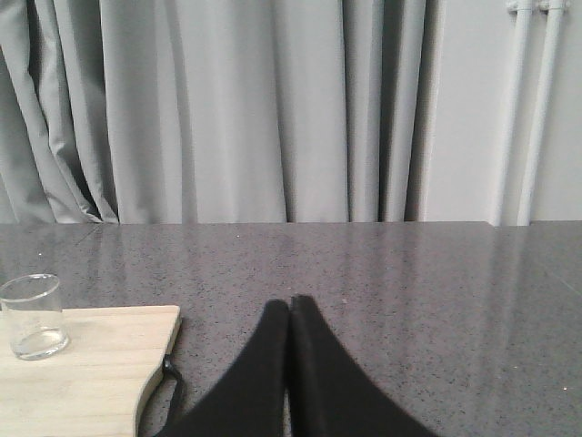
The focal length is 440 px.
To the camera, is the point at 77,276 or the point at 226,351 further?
the point at 77,276

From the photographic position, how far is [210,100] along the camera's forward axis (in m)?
0.751

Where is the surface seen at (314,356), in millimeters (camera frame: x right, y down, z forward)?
(4, 28, 84)

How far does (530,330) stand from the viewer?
465mm

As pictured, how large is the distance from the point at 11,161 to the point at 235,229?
388 millimetres

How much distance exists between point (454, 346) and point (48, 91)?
26.70 inches

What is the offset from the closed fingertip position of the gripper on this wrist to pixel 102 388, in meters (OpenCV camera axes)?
(-0.154, 0.111, 0.242)

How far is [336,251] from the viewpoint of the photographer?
26.06 inches

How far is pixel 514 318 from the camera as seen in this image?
48.9cm

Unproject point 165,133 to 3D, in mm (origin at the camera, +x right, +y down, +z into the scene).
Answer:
(-223, -130, 771)

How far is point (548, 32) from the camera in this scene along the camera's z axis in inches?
27.04

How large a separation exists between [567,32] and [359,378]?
80.2 centimetres

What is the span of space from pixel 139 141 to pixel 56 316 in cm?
40.4

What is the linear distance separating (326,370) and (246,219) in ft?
2.352

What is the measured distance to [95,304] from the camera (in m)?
0.523

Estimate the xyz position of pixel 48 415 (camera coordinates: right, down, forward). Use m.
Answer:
(-0.181, 0.152, 0.331)

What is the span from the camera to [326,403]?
2.72 inches

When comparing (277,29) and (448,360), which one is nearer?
(448,360)

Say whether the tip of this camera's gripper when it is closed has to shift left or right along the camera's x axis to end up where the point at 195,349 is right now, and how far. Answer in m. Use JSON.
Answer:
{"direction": "left", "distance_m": 0.098}

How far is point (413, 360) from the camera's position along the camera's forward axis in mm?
419

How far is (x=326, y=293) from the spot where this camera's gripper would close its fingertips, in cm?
43.2

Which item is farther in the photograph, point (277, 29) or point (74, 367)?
point (277, 29)

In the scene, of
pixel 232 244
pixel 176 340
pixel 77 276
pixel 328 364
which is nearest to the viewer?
pixel 328 364

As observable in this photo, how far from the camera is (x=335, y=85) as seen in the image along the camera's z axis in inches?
28.54

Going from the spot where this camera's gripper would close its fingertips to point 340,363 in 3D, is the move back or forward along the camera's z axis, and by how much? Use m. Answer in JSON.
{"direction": "back", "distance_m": 0.035}

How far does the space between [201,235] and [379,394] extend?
2.229 ft

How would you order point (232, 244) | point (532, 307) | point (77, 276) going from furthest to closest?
point (232, 244) → point (77, 276) → point (532, 307)
